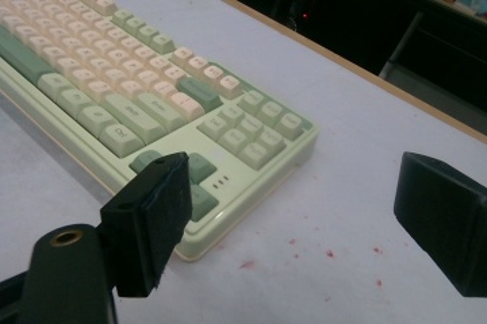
> In this frame rotated by 180 degrees, is the green space bar to the right or left of the Ctrl key located at (118, 138)?
A) right B) left
A)
> Suppose I rotate this shot 90° counterclockwise to make it portrait. Will the Ctrl key located at (118, 138) sit higher or lower in the frame than the green space bar?
A) higher B) lower
A)
